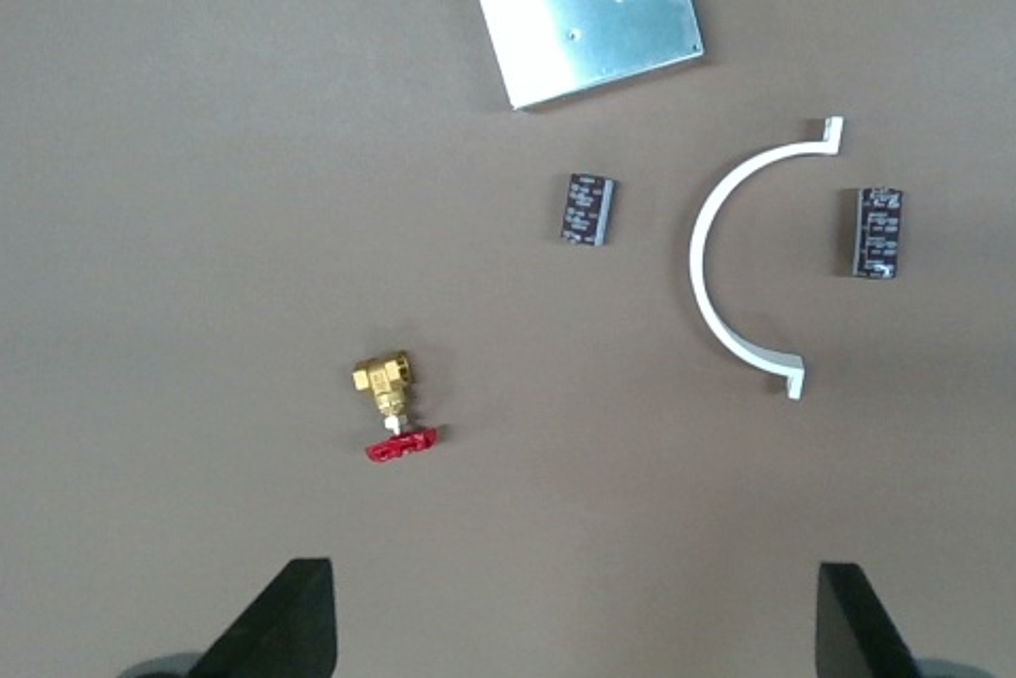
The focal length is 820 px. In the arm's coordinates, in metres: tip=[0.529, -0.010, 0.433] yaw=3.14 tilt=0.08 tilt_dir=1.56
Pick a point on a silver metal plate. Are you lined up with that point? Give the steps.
Silver metal plate: pixel (585, 3)
Going straight down, the gripper lands at: (613, 282)
Gap right in the image ≈ -0.012 m
Gap up in the image ≈ 0.188 m
Image right, in the arm's axes = (cos(yaw), sin(yaw)) = (cos(3.14), sin(3.14)) = (-1.000, 0.002)
Image up, in the arm's axes = (-sin(yaw), cos(yaw)) = (-0.002, -1.000)
Move = gap right × image right + gap up × image up = -0.012 × (-1.000, 0.002) + 0.188 × (-0.002, -1.000) = (0.012, -0.188) m
Goal = tip + move = (0.529, -0.010) + (0.012, -0.188) = (0.541, -0.198) m
Distance to move = √(0.012² + (-0.188)²) = 0.188 m
Lined up (within 0.02 m)? 0.188 ≥ 0.02, so no
